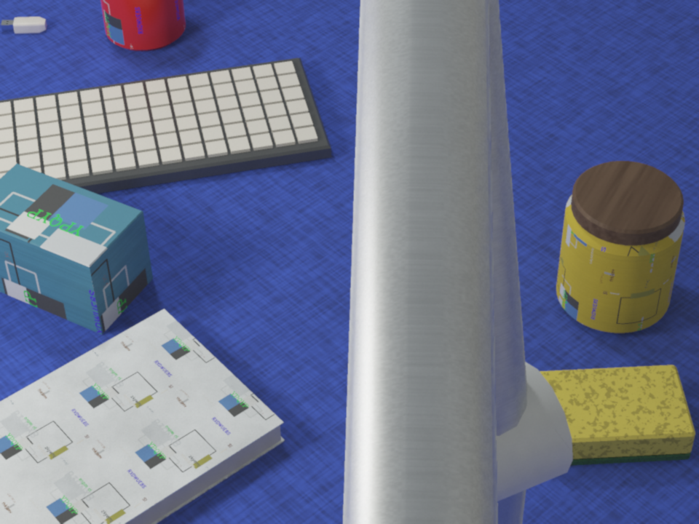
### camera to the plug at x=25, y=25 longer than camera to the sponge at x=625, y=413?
Yes.

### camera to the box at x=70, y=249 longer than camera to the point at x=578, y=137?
No.

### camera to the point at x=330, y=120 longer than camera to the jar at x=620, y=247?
Yes.

